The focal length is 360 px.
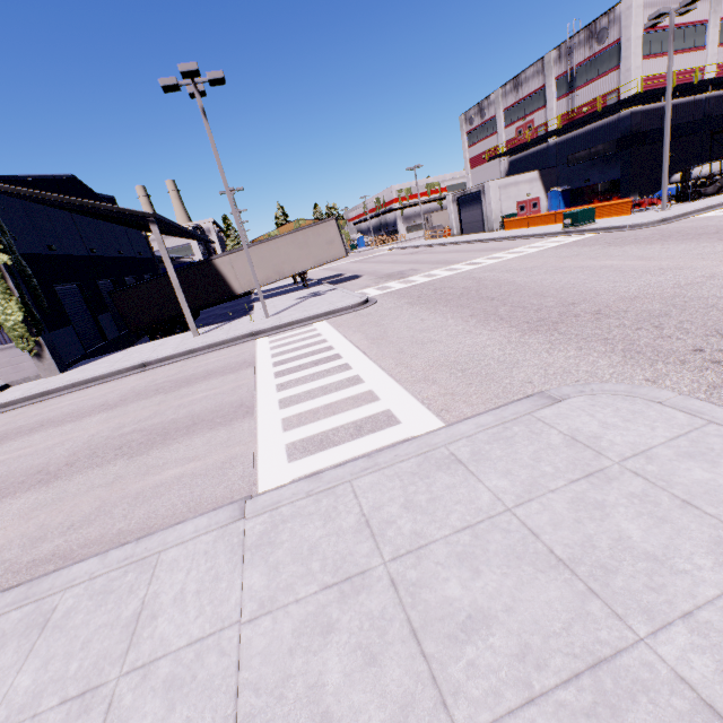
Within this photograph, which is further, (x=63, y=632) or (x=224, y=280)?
(x=224, y=280)

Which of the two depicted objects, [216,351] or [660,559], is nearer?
[660,559]

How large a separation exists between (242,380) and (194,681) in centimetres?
779

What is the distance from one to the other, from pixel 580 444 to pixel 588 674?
2355 millimetres

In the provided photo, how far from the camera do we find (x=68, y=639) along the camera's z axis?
3100 millimetres

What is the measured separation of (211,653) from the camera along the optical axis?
8.89ft

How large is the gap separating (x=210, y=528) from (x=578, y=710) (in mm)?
3506

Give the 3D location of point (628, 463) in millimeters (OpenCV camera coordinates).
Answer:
(2633, 1008, 3562)

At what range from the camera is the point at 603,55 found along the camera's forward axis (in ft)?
99.8

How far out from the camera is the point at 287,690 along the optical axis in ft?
7.80

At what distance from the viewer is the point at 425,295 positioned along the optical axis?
1533cm

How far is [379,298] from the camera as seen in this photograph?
17094 mm

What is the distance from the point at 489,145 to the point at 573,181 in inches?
571

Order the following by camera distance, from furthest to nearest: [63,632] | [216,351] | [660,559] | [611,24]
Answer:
[611,24] → [216,351] → [63,632] → [660,559]

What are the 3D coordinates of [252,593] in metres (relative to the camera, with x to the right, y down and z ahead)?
(-0.94, 2.01, 3.13)

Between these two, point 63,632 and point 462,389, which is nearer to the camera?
point 63,632

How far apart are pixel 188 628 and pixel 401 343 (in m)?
7.69

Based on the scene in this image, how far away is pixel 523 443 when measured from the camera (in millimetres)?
4219

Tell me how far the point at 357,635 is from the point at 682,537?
256cm

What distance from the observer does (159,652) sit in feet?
9.22

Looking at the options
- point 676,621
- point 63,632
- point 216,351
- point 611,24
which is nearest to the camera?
point 676,621

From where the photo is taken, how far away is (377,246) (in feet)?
235

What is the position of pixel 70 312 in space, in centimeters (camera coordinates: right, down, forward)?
(-1499, -253, 1862)
